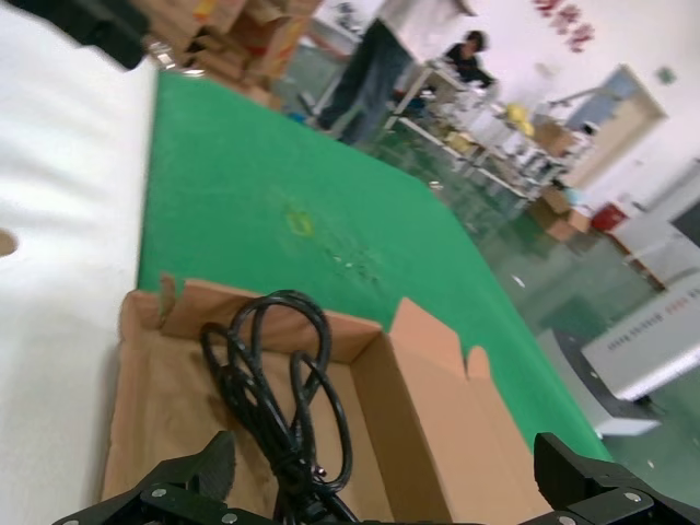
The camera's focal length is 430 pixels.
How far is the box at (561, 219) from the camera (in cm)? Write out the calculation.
Physical size ~ 58.8 cm
Endpoints: (540, 198), (575, 233)
Apparent size = sqrt((575 - 540)**2 + (233 - 198)**2) = 49 px
Distance = focal length * physical size / apparent size = 430 * 58.8 / 49 = 516.0 cm
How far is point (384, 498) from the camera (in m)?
0.322
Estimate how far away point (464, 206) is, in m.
3.906
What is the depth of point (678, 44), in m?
4.996
